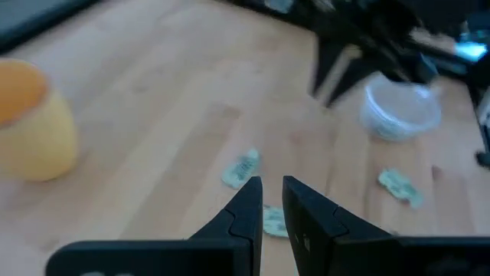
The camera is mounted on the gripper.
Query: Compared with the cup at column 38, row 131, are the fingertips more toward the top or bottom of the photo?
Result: Bottom
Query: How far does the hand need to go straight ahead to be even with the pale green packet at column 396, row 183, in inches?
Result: 7.4in
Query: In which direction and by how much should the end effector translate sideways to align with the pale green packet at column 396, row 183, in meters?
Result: Right by 0.185m
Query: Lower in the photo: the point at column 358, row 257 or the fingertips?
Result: The point at column 358, row 257
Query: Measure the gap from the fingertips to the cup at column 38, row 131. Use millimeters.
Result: 209mm
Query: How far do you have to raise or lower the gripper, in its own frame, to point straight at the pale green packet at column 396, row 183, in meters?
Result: Down by 0.107m
